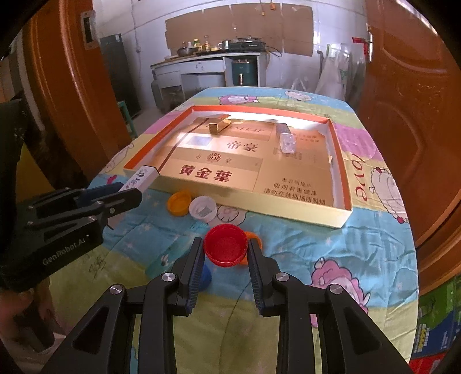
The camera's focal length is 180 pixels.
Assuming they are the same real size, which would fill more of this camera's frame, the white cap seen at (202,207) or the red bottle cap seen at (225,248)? the red bottle cap
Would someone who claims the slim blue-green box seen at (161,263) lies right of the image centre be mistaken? yes
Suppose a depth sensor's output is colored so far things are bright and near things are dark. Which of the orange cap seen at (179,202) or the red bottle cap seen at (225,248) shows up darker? the red bottle cap
